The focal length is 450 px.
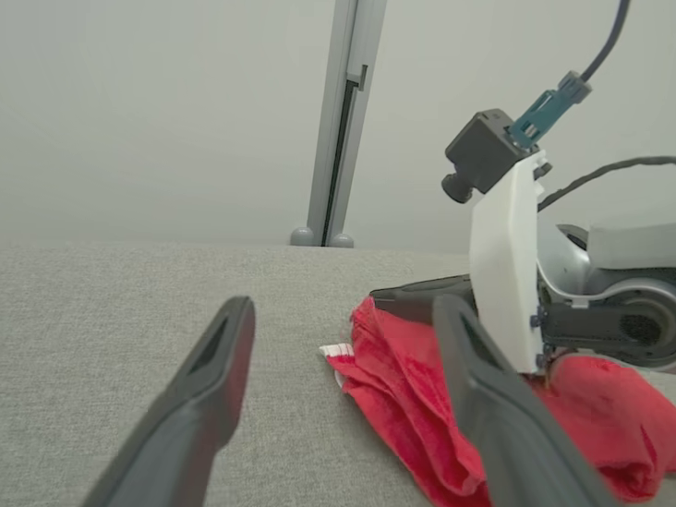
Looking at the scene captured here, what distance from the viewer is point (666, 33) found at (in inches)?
27.51

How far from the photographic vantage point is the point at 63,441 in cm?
20.5

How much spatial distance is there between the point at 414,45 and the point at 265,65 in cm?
21.2

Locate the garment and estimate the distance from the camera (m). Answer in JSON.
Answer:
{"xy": [402, 387], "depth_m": 0.218}

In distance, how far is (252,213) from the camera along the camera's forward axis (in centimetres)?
75.0

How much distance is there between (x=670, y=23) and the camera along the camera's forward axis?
693 millimetres

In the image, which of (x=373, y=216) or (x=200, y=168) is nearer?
(x=200, y=168)

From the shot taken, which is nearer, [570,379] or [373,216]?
[570,379]

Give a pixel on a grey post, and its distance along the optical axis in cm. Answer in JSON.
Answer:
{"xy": [340, 80], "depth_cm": 67.6}

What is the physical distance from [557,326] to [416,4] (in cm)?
57.5

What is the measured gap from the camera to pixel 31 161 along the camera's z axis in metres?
0.645

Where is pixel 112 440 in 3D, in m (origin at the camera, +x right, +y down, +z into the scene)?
(-0.106, 0.088, 0.210)

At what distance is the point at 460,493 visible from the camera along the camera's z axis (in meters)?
0.184

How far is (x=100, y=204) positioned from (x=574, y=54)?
0.760 metres

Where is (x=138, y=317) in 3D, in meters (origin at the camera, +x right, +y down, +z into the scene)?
(-0.129, 0.041, 0.294)

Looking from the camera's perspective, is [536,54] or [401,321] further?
[536,54]

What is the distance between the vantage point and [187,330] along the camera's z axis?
11.37 inches

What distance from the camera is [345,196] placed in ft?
2.473

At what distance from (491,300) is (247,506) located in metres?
0.136
